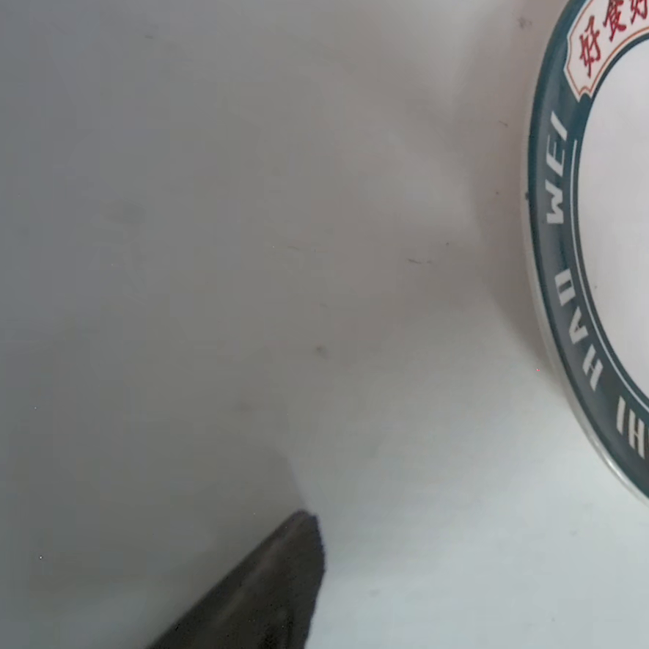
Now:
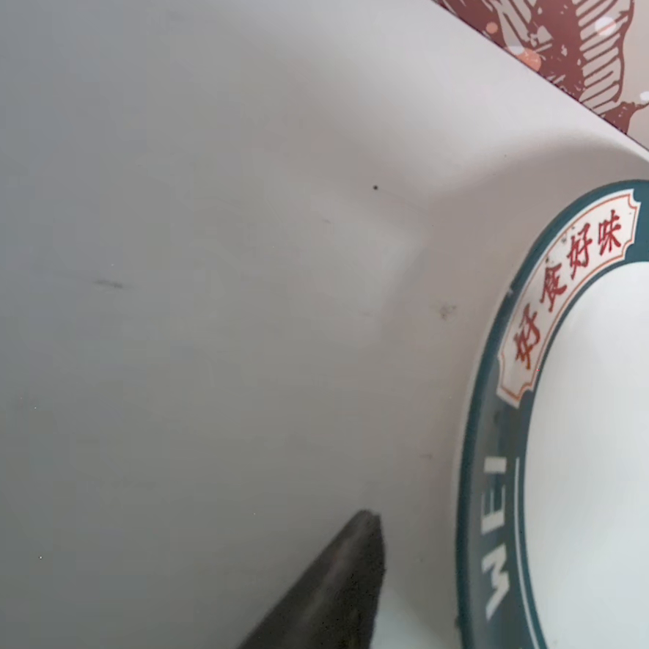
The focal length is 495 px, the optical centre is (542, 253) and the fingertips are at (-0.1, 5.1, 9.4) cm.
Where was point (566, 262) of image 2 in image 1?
[627, 2]
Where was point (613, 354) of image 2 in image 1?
out of view
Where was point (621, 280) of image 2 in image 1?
out of view
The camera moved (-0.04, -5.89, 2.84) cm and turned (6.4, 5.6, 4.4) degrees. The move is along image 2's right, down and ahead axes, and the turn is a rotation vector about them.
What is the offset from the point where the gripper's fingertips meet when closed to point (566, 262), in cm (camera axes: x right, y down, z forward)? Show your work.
Same point in image 1: (627, 2)
Lens distortion: small, but non-square pixels can throw off triangulation
Estimated depth ≈ 13.6 cm
Right of the camera = (x - centre x) · depth / focal length = (566 - 542) · 13.6 / 495 = 0.7 cm
Down from the camera = (y - centre y) · depth / focal length = (262 - 253) · 13.6 / 495 = 0.2 cm
Offset = (right, down, depth) - fingertips = (0.7, 0.2, 13.6) - (-0.1, 5.1, 9.4) = (0.8, -4.9, 4.2) cm
Between the fingers? no
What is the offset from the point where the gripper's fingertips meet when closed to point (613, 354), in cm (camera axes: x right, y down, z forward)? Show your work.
Same point in image 1: out of view, so can't triangulate
Estimated depth ≈ 15.0 cm
Right of the camera ≈ 2.1 cm
Down from the camera ≈ 2.9 cm
Offset = (right, down, depth) - fingertips = (2.1, 2.9, 15.0) - (-0.1, 5.1, 9.4) = (2.2, -2.2, 5.6) cm
Between the fingers? no
